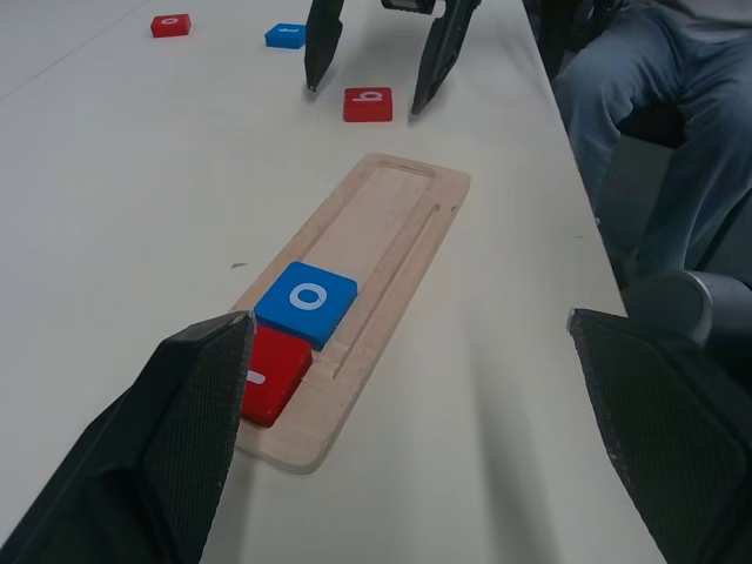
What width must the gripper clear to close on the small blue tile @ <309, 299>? 2.8 cm
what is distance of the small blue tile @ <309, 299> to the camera 16.2 cm
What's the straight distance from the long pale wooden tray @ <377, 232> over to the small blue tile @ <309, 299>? 5.6 cm
